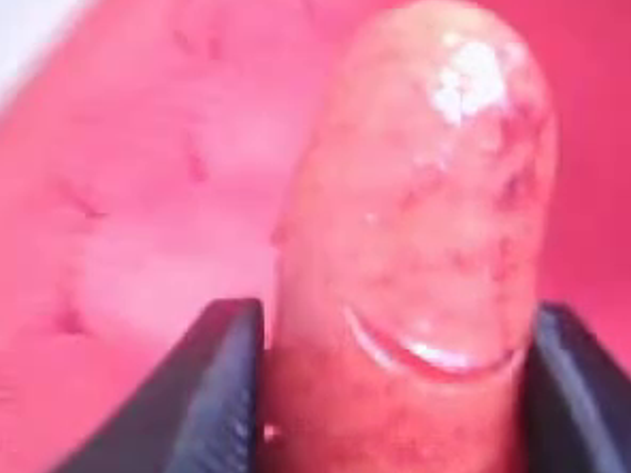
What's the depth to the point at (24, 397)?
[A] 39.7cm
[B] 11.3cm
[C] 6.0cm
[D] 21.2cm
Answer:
D
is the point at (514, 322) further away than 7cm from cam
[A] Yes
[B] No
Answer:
A
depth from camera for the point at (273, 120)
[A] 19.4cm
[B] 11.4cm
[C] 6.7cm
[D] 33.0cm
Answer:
A
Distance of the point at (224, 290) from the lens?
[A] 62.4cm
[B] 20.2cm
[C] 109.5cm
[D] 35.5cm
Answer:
B
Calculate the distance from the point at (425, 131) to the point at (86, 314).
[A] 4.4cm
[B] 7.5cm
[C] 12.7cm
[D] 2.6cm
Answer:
C
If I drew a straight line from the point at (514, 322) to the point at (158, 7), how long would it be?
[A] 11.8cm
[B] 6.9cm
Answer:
A
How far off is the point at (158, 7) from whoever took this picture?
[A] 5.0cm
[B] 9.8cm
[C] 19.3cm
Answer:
C
